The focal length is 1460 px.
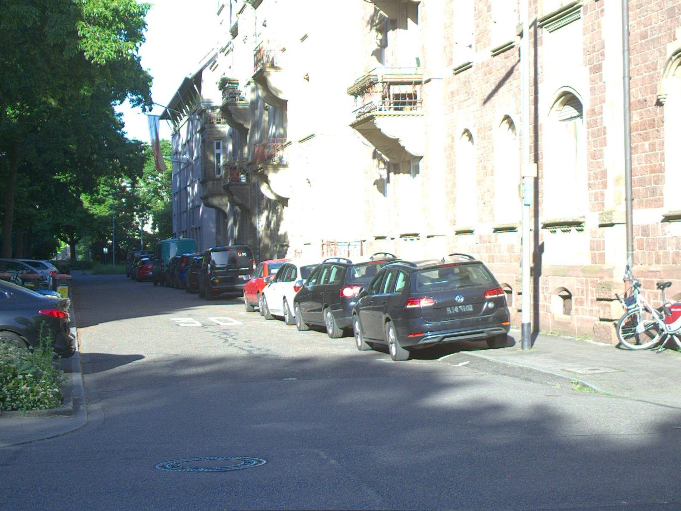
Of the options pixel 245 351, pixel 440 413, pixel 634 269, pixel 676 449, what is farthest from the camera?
pixel 245 351

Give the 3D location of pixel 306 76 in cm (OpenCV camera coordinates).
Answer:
(-122, -632, 5192)

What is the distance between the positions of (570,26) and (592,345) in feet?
19.3

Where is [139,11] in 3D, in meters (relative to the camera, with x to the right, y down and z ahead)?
(-4.82, -5.83, 34.95)

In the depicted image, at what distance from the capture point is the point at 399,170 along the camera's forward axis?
39404 millimetres

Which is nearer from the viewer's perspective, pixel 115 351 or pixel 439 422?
pixel 439 422

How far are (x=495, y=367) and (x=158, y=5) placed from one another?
64.1ft

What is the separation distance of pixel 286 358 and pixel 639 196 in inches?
227

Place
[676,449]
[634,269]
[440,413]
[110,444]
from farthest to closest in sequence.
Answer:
[634,269] → [440,413] → [110,444] → [676,449]

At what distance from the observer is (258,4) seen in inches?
2554

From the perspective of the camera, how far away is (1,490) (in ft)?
29.2

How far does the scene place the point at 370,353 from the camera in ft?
74.8

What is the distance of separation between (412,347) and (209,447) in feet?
34.7

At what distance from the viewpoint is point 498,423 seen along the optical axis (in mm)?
12489

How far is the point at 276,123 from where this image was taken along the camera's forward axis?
61781mm

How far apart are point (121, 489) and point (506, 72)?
20.6 metres

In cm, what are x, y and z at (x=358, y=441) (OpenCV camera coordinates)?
(14, 142, 1125)

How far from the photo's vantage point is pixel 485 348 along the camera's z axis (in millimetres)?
21680

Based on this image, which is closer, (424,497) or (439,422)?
(424,497)

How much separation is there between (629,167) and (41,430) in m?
11.2

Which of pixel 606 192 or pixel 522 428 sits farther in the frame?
pixel 606 192

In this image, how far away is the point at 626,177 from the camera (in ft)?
71.3

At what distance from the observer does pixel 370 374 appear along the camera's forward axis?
62.1 ft
